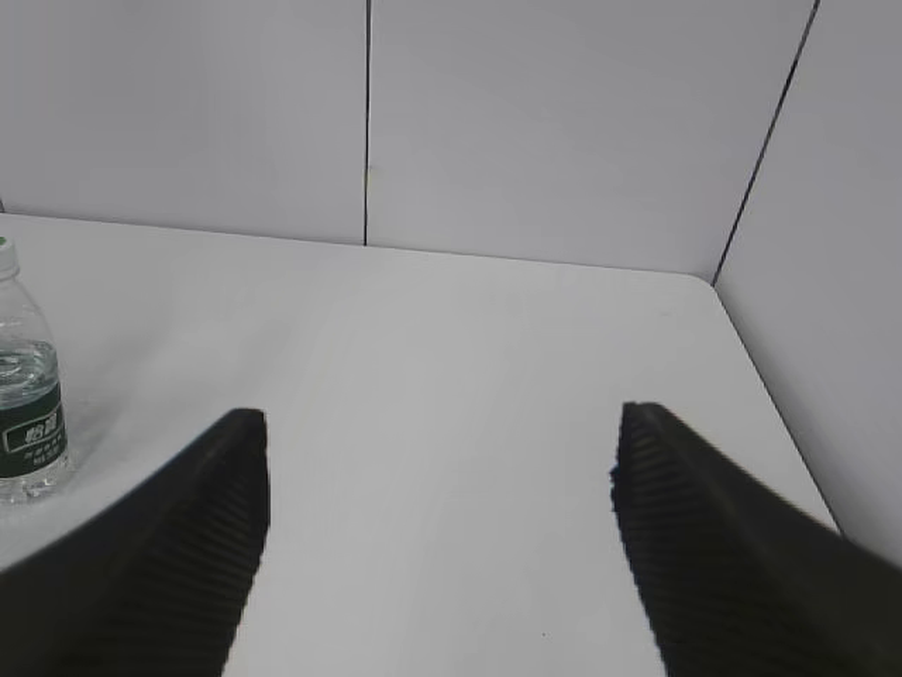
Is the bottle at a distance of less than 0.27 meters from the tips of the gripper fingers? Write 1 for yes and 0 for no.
0
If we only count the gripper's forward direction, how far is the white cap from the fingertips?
The white cap is 0.28 meters ahead.
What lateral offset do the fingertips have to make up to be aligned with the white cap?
Looks like 0.24 meters to the left.
